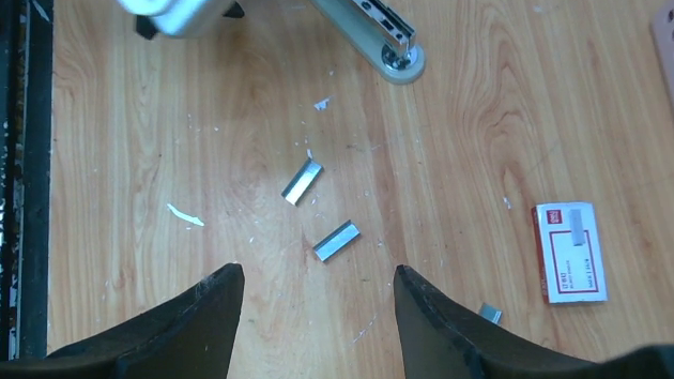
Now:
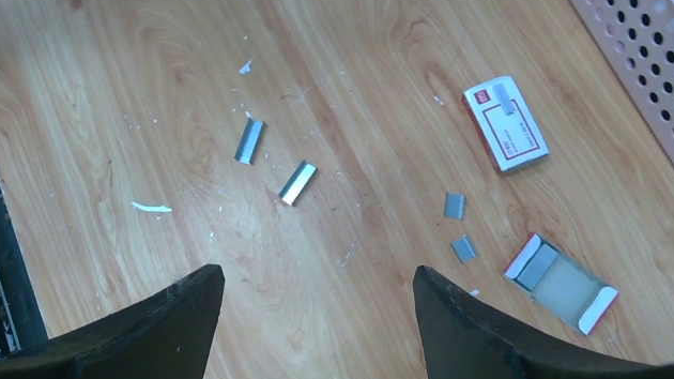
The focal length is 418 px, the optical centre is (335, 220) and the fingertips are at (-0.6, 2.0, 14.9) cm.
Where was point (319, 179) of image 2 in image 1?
[359, 244]
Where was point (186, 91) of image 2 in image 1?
[255, 108]
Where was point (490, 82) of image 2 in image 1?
[567, 205]
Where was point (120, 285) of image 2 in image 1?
[130, 282]
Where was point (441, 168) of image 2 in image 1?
[486, 275]
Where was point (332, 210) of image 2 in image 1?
[361, 280]
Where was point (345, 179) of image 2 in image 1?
[384, 253]
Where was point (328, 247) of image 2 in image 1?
[345, 318]
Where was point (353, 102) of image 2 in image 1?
[418, 175]
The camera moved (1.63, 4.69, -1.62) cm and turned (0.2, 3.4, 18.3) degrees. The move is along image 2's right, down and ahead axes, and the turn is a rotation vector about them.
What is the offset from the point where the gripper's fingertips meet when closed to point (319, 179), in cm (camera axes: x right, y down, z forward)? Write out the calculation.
Same point in image 1: (359, 244)
Lens distortion: small
Corrected for the turn = (359, 244) rotated by (-0.2, -3.4, -18.3) degrees = (341, 241)
Parallax in y = 241 - 179 = 62 px
Pixels from centre = 241 - 220 = 21 px
Depth = (focal length × move down - pixels from centre × move ahead) / parallax = (418 × 4.69 - 21 × (-1.62)) / 62 = (1960.42 - (-34.02)) / 62 = 1994.44 / 62 = 32.2 cm
Right of the camera = (x - centre x) × depth / focal length = (319 - 335) × 32.2 / 418 = -1.2 cm
Down from the camera = (y - centre y) × depth / focal length = (179 - 220) × 32.2 / 418 = -3.2 cm
From the fingertips = (right, down, depth) - fingertips = (-1.2, -3.2, 32.2) - (-0.6, 2.0, 14.9) = (-0.6, -5.2, 17.3) cm
Is that point where the fingertips would close? no
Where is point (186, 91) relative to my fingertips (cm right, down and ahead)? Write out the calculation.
Same point in image 1: (255, 108)
Lens distortion: small
Corrected for the turn = (255, 108) rotated by (-0.2, -3.4, -18.3) degrees = (198, 143)
Parallax in y = 143 - 91 = 52 px
Pixels from centre = 143 - 220 = -77 px
Depth = (focal length × move down - pixels from centre × move ahead) / parallax = (418 × 4.69 - (-77) × (-1.62)) / 52 = (1960.42 - 124.74) / 52 = 1835.68 / 52 = 35.3 cm
Right of the camera = (x - centre x) × depth / focal length = (186 - 335) × 35.3 / 418 = -12.6 cm
Down from the camera = (y - centre y) × depth / focal length = (91 - 220) × 35.3 / 418 = -10.9 cm
From the fingertips = (right, down, depth) - fingertips = (-12.6, -10.9, 35.3) - (-0.6, 2.0, 14.9) = (-12.0, -12.9, 20.4) cm
Is that point where the fingertips would close? no
